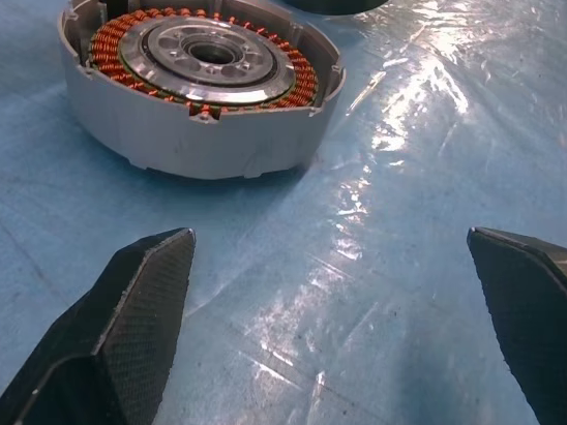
The spot at (183,232) appears at a camera distance of 10 cm.
In this photo, of the motor housing at (201,80) and the spot at (530,51), the one closer to the camera is the motor housing at (201,80).
Of the spot at (559,182) and the spot at (498,22), the camera is farther from the spot at (498,22).
The spot at (206,167) lies at roughly 12 cm from the camera.
